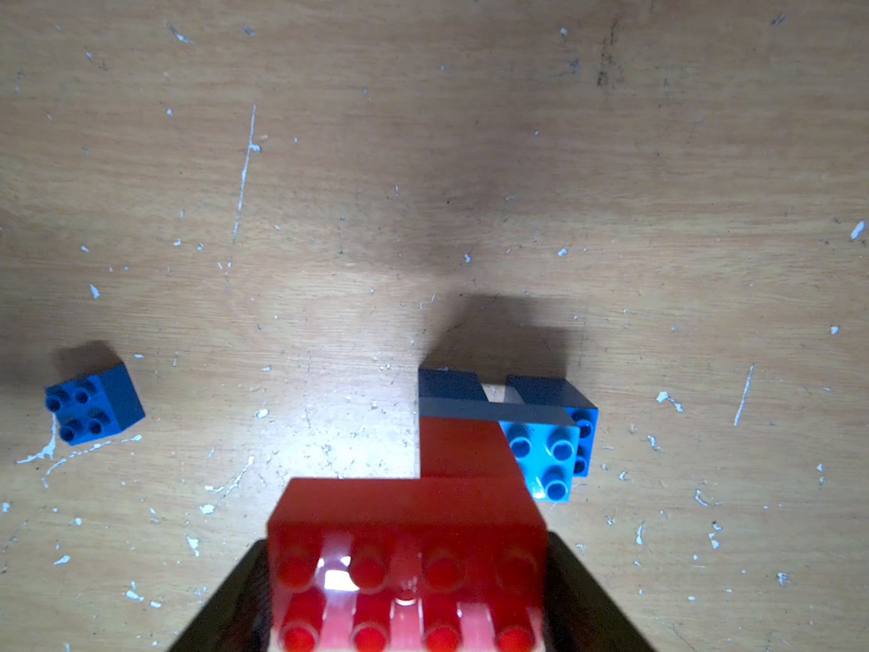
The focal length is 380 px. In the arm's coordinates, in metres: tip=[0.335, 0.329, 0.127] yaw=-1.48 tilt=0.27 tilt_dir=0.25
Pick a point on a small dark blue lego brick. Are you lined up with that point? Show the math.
Small dark blue lego brick: at (96, 405)
Going straight down, the gripper lands at: (395, 558)
Error right in the image ≈ -0.160 m
Error up in the image ≈ -0.002 m
Image right, in the arm's axes = (cos(yaw), sin(yaw)) = (cos(-1.48), sin(-1.48)) = (0.091, -0.996)
Image up, in the arm's axes = (-sin(yaw), cos(yaw)) = (0.996, 0.091)
Move = error right × image right + error up × image up = -0.160 × (0.091, -0.996) + (-0.002) × (0.996, 0.091) = (-0.017, 0.159) m
Goal = tip + move = (0.335, 0.329) + (-0.017, 0.159) = (0.318, 0.488) m
Distance to move = √((-0.017)² + 0.159²) = 0.160 m
Lined up (within 0.02 m)? 0.160 ≥ 0.02, so no
